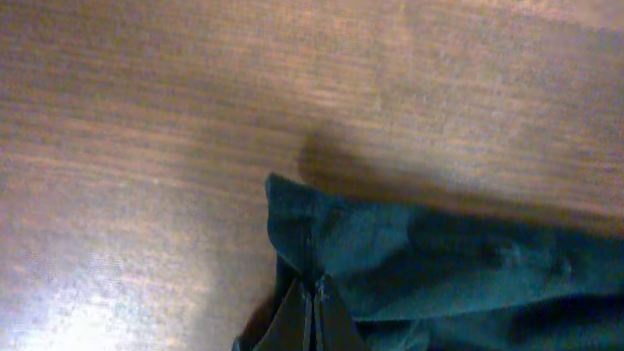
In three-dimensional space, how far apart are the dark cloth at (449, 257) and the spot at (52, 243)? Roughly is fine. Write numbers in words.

Nineteen centimetres

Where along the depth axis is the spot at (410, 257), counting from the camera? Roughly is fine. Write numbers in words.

Sixteen centimetres

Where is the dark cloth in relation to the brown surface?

The dark cloth is lying on top of the brown surface.

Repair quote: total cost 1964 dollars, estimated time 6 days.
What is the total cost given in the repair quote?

1964 dollars

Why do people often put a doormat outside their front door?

They use it to wipe dirt off their shoes before going inside.

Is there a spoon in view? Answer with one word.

No

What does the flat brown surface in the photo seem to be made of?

It seems to be made of wood.

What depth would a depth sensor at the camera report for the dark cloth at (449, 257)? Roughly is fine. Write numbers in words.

Sixteen centimetres

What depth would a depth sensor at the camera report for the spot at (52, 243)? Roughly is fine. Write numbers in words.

Fifteen centimetres

